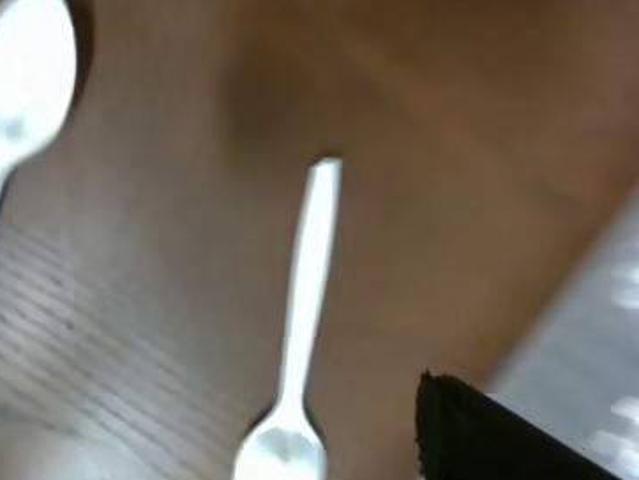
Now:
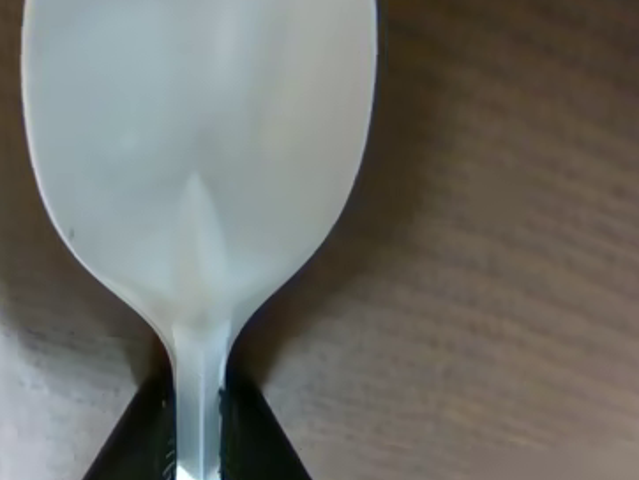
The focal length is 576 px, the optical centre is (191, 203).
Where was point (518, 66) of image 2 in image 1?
[136, 102]
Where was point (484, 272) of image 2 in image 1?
[131, 182]
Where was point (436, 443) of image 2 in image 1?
[117, 274]
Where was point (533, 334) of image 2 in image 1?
[153, 217]
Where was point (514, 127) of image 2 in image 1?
[136, 123]
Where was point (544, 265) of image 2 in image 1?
[153, 183]
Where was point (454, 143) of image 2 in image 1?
[116, 126]
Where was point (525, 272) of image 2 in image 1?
[147, 185]
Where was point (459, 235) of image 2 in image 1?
[120, 164]
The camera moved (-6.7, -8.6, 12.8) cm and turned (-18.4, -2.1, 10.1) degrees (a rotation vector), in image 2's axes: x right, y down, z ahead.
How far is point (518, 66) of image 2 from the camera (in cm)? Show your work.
Same point in image 1: (136, 102)
Lens distortion: small
Corrected for the turn = (136, 102) rotated by (18.4, 2.1, -10.1) degrees = (116, -95)
Parallax in x = 116 - 518 = -402 px
Pixels from centre = 116 - 191 = -75 px
Depth = (focal length * move right - pixels from centre * move ahead) / parallax = (576 * (-6.7) - (-75) * 12.8) / (-402) = (-3859.2 - (-960)) / (-402) = -2899.2 / (-402) = 7.2 cm
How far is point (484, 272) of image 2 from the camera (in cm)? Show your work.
Same point in image 1: (131, 182)
Lens distortion: small
Corrected for the turn = (131, 182) rotated by (18.4, 2.1, -10.1) degrees = (129, -1)
Parallax in x = 129 - 484 = -355 px
Pixels from centre = 129 - 191 = -62 px
Depth = (focal length * move right - pixels from centre * move ahead) / parallax = (576 * (-6.7) - (-62) * 12.8) / (-355) = (-3859.2 - (-793.6)) / (-355) = -3065.6 / (-355) = 8.6 cm
